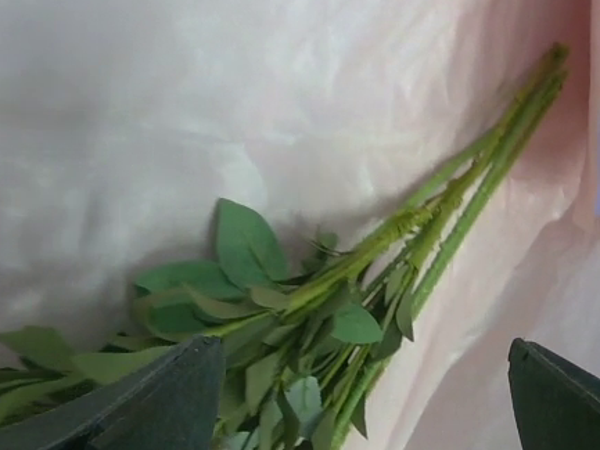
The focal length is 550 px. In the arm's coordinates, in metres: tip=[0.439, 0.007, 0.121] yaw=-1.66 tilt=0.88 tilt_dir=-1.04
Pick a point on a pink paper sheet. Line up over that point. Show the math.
Pink paper sheet: at (121, 87)
Where the gripper would land: (187, 252)
Offset right in the image ~ -0.016 m
Offset up in the image ~ 0.063 m
Image right, in the arm's axes = (cos(yaw), sin(yaw)) = (cos(-1.66), sin(-1.66)) = (-0.089, -0.996)
Image up, in the arm's axes = (-sin(yaw), cos(yaw)) = (0.996, -0.089)
Move = offset right * image right + offset up * image up = -0.016 * (-0.089, -0.996) + 0.063 * (0.996, -0.089) = (0.064, 0.010) m
Target = tip + move = (0.439, 0.007) + (0.064, 0.010) = (0.503, 0.017) m
Distance to move = sqrt(0.064**2 + 0.010**2) = 0.065 m
Already lined up (within 0.02 m)? 0.065 >= 0.02, so no
